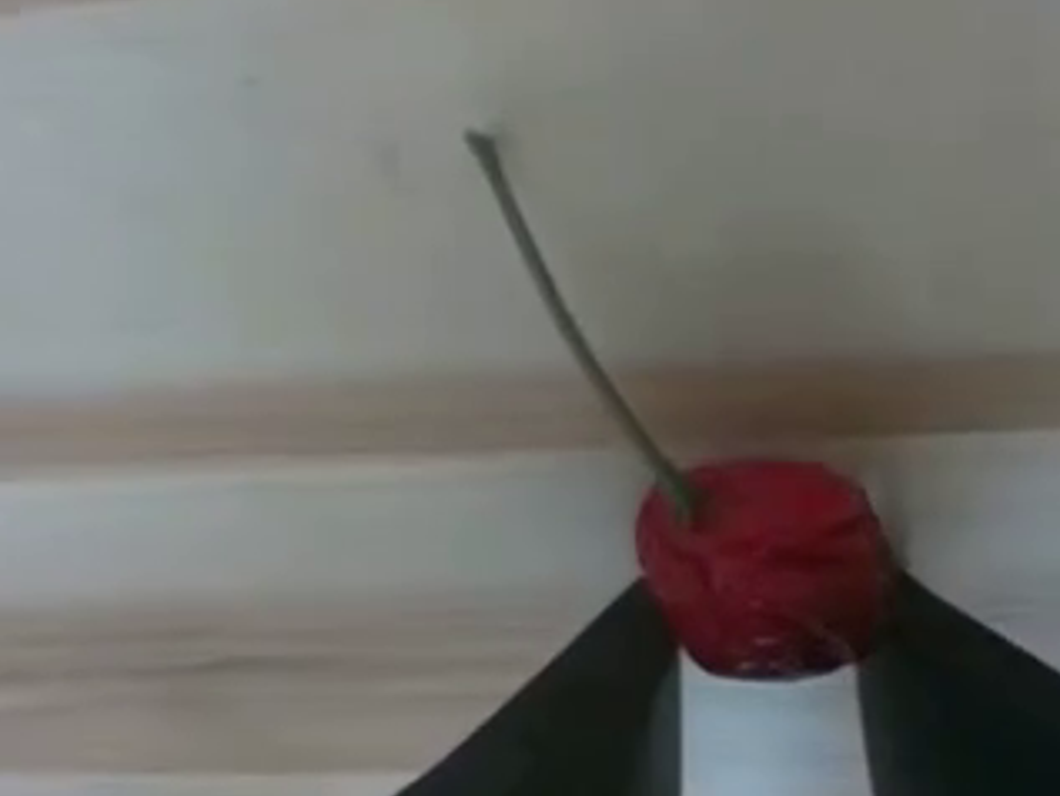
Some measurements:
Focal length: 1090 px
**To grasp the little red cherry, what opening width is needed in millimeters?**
21

